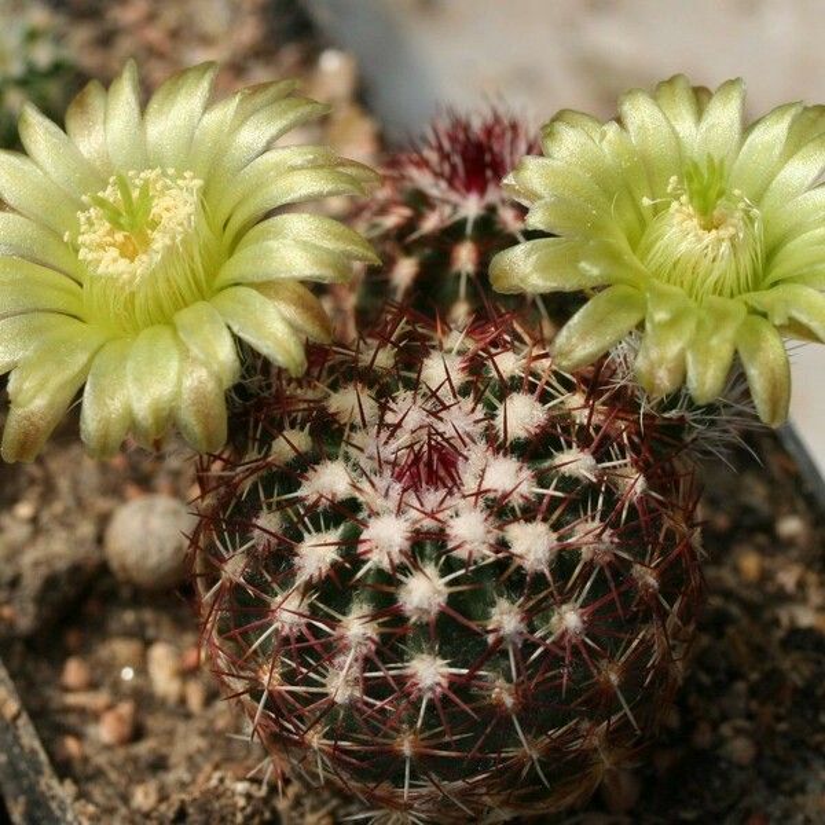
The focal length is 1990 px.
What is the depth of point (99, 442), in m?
0.141
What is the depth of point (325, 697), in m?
0.147
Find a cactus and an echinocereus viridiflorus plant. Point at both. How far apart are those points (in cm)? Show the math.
Cactus: pixel (450, 571), depth ≈ 14.4 cm
Echinocereus viridiflorus plant: pixel (447, 220), depth ≈ 17.5 cm
Difference in the image plane ≈ 2.8 cm
Depth difference = 17.5 - 14.4 = 3.1 cm
Distance = √(difference in the image plane² + depth difference²) = √(2.8² + 3.1²) = 4.2 cm
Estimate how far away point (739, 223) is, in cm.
14.5
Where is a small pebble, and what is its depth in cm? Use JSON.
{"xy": [149, 542], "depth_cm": 19.6}
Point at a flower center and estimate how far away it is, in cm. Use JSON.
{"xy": [145, 248], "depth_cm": 14.7}
